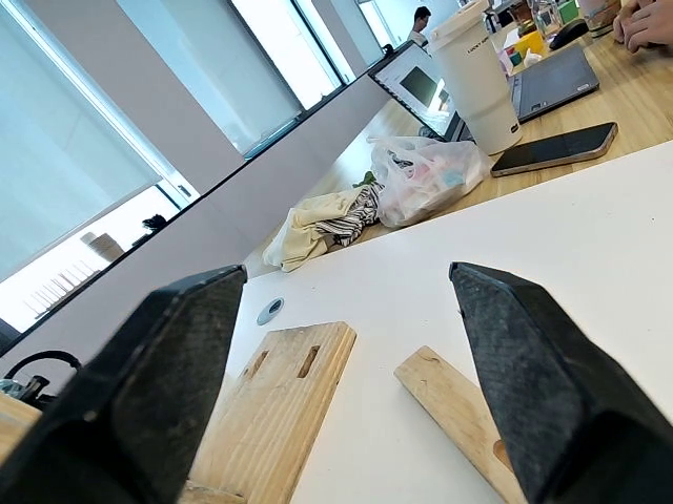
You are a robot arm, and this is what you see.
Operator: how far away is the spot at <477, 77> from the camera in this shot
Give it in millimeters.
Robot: roughly 476 millimeters
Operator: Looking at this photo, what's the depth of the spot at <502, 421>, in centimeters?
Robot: roughly 7.5 centimeters
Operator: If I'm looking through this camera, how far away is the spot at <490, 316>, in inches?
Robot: roughly 3.1 inches
